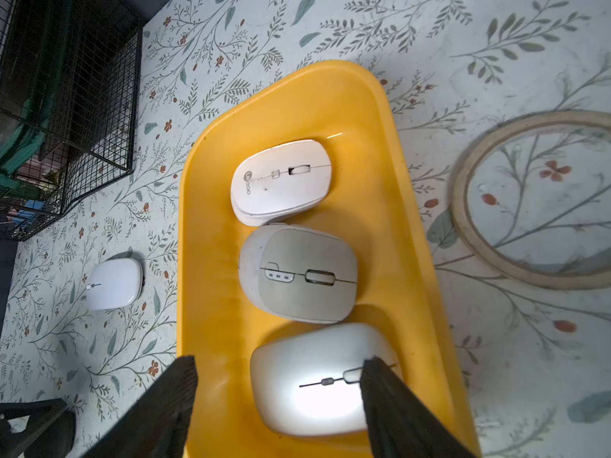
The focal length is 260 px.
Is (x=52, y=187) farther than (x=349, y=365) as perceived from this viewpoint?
Yes

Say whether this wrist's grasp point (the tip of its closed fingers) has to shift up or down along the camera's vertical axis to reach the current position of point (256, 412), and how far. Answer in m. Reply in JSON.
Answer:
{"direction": "down", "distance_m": 0.084}

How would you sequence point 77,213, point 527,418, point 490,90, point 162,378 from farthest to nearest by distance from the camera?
point 77,213, point 490,90, point 527,418, point 162,378

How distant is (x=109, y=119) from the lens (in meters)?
0.420

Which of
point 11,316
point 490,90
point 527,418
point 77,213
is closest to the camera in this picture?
point 527,418

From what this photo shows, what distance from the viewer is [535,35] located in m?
0.180

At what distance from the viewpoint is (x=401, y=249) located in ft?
0.601

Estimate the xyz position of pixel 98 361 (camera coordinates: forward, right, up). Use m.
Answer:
(0.310, -0.269, -0.160)

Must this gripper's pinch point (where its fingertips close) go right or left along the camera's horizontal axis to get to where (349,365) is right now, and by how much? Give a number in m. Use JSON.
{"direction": "right", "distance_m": 0.035}

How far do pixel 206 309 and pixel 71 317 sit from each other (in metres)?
0.329

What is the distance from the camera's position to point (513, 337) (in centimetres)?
15.7

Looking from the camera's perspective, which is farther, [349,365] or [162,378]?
[349,365]

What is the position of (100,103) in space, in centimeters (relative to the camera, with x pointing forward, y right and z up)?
(44.7, -39.2, 22.3)

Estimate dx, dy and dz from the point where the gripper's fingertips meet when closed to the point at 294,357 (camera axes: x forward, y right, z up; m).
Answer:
(0.080, 0.001, -0.032)

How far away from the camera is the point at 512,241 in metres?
0.165

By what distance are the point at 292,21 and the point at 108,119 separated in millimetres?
368

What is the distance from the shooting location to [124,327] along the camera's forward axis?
0.984 ft

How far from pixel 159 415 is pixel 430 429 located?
0.068 meters

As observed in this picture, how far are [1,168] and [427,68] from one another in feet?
1.743

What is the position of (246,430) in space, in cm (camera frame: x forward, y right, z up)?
(18.8, -4.4, -13.8)

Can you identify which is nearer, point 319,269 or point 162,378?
point 162,378

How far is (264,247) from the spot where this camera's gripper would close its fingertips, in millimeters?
99

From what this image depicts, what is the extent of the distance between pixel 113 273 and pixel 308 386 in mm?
273

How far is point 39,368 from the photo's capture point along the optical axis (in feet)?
1.212

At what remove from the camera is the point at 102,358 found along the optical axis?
307 mm

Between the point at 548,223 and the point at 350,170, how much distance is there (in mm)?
121

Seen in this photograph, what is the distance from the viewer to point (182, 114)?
0.329 meters
